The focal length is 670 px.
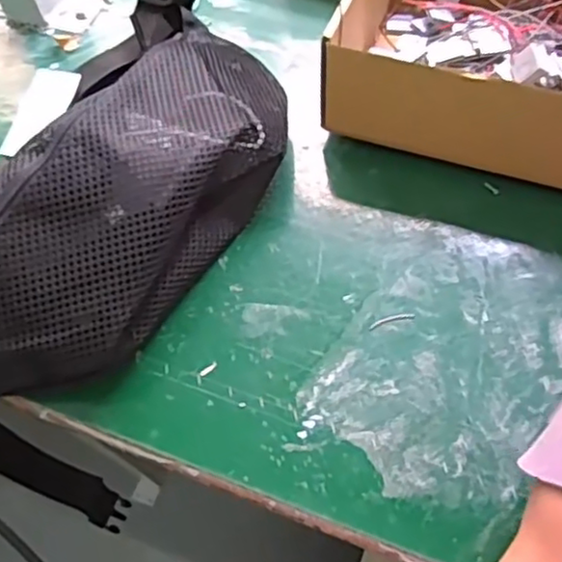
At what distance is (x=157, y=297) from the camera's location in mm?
384

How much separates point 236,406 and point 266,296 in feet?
0.227

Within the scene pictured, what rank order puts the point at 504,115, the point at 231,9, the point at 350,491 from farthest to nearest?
the point at 231,9
the point at 504,115
the point at 350,491

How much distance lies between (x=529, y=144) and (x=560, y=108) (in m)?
0.030

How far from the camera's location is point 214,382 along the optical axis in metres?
0.378

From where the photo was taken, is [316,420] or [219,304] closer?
[316,420]

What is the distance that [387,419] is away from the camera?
1.177 feet

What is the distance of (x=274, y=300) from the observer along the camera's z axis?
401mm

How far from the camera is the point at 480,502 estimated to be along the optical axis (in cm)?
33.3

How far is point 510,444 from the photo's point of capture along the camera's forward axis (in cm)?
34.5

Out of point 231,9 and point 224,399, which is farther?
point 231,9

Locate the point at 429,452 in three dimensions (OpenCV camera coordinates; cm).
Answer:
(7.8, 8.9, 34.8)

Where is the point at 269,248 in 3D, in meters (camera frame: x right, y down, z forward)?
(-0.006, -0.020, 0.419)

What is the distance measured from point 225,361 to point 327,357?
5.8 centimetres

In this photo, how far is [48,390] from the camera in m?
0.373

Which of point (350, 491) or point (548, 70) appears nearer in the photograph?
point (350, 491)

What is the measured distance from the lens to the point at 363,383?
370 mm

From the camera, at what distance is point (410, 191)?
42.9cm

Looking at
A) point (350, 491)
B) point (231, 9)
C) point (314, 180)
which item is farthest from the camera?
point (231, 9)

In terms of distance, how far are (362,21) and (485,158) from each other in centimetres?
13.6

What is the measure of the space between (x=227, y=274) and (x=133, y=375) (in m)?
0.081

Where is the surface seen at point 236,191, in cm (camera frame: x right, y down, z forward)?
(-2.6, -5.5, 41.5)

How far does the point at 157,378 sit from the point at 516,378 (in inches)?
7.83
